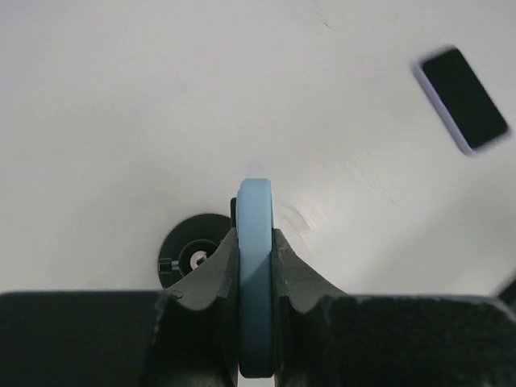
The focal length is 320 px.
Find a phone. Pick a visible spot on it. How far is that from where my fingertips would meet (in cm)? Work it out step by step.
Where the fingertips would meet: at (256, 235), depth ≈ 14.9 cm
Phone: at (473, 121), depth ≈ 39.7 cm
Forward = object depth − fingertip depth = 39.7 − 14.9 = 24.8 cm
Right of the fingertips ≈ 27.3 cm
Down from the fingertips ≈ -11.5 cm
Total distance = √(forward² + right² + down²) = √(24.8² + 27.3² + (-11.5)²) = 38.6 cm
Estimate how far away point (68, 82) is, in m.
0.37
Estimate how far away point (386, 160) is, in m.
0.39
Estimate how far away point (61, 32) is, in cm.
37.3
